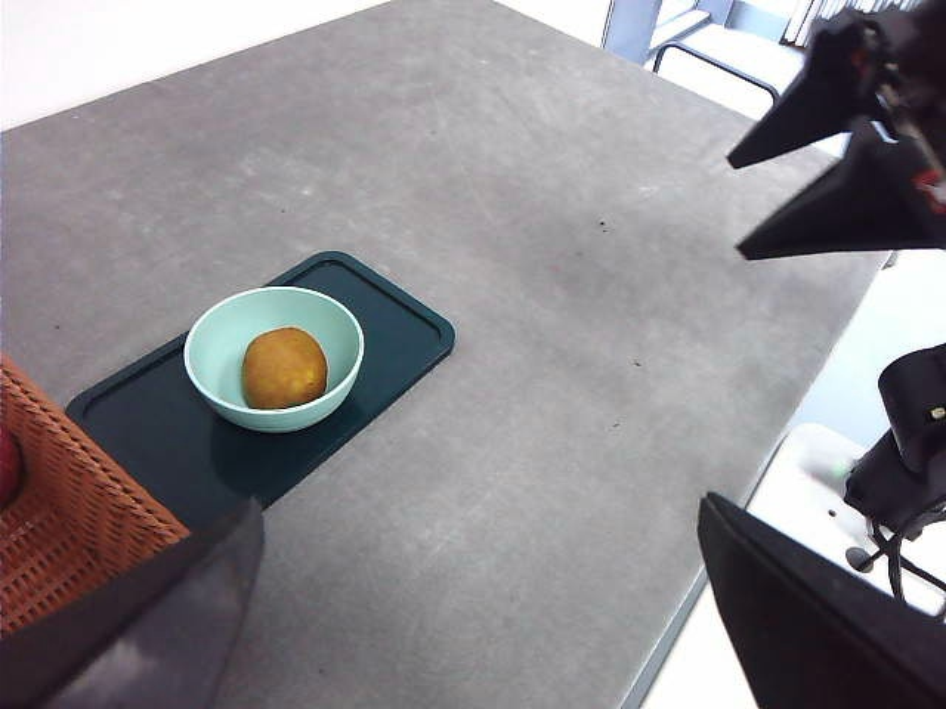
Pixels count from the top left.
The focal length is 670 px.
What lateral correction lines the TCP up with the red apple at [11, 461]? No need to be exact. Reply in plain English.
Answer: Taken left-right from the claw, the red apple at [11, 461] is located 28 centimetres to the left.
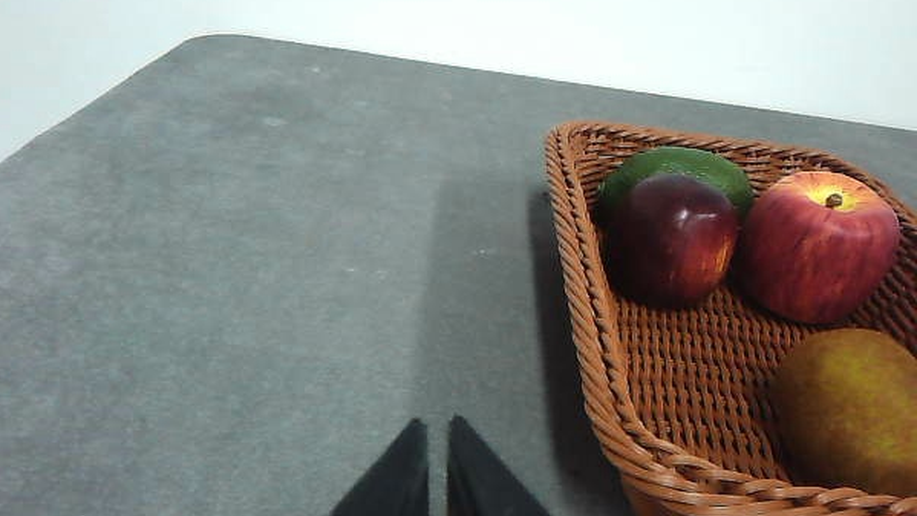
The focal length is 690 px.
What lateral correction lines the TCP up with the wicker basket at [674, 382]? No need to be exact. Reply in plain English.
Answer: Taken left-right from the claw, the wicker basket at [674, 382] is located 10 centimetres to the right.
